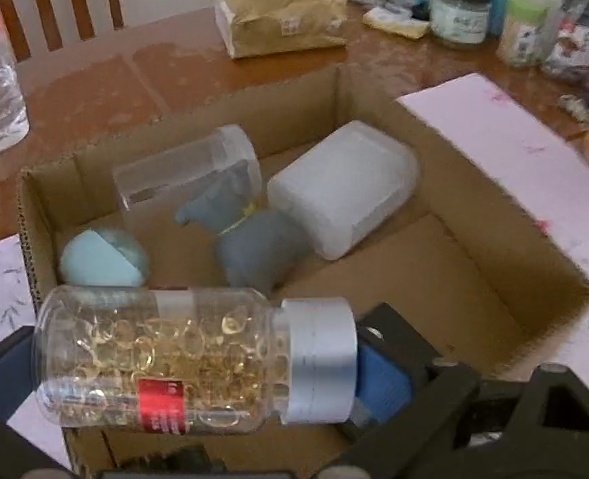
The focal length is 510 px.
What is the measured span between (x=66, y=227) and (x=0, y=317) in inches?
3.08

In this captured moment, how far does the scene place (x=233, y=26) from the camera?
47.8 cm

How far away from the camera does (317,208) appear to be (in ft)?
0.960

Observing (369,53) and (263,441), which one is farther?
(369,53)

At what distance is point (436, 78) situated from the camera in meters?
0.499

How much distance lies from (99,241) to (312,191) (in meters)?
0.131

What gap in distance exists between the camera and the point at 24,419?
24.2cm

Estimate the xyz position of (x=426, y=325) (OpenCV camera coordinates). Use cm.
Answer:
(7.8, 5.0, 28.7)

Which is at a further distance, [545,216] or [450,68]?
[450,68]

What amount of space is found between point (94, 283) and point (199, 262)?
6.8 cm

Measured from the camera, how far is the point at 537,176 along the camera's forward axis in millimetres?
401

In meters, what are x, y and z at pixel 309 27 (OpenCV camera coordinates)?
(0.022, -0.222, 0.502)

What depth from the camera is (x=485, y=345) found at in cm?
27.9

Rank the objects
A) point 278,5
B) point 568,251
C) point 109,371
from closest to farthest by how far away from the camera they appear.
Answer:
point 109,371 → point 568,251 → point 278,5

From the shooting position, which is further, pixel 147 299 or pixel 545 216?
pixel 545 216

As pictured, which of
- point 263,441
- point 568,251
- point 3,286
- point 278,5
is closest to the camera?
point 263,441

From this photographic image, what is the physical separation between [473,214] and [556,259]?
0.067m

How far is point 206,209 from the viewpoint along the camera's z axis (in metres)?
0.265

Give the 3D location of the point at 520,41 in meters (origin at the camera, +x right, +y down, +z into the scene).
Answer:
(0.269, -0.217, 0.508)

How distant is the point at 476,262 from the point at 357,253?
79mm

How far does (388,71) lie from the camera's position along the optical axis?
504 mm

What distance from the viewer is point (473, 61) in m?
0.530

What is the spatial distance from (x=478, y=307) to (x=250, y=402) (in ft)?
0.687
